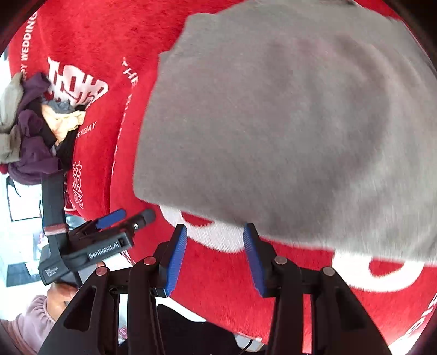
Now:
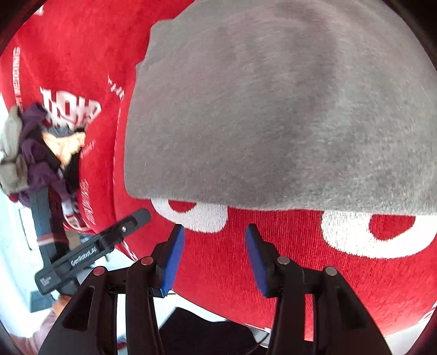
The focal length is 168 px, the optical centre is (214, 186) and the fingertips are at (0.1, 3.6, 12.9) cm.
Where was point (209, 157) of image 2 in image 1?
[239, 180]
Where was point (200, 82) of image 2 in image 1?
[240, 96]
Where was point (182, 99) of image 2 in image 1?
[216, 108]
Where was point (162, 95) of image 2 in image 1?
[192, 97]
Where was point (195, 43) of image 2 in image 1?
[240, 50]
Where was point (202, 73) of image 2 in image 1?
[243, 86]
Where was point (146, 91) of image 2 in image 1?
[172, 87]
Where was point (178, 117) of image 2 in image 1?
[209, 128]
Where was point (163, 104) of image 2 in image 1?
[193, 108]
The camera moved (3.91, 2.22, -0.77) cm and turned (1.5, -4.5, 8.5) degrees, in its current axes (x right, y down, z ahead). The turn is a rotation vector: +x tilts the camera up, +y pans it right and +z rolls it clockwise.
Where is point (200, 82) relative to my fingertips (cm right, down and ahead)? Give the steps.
In image 1: (240, 96)
Lens distortion: too large to triangulate
Depth by eye ≈ 13.2 cm
Right of the camera ≈ -1.3 cm
Down from the camera ≈ -9.5 cm
From the fingertips = (right, down, depth) - fingertips = (-1.3, -9.5, 13.2) - (0.1, 3.6, 12.9) = (-1.4, -13.1, 0.3) cm
Between the fingers? no
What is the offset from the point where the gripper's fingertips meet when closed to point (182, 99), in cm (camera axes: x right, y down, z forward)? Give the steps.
In image 1: (216, 108)
Lens distortion: too large to triangulate
Depth by eye ≈ 14.6 cm
Right of the camera ≈ -3.1 cm
Down from the camera ≈ -8.5 cm
From the fingertips = (right, down, depth) - fingertips = (-3.1, -8.5, 14.6) - (0.1, 3.6, 12.9) = (-3.2, -12.1, 1.7) cm
Between the fingers? no
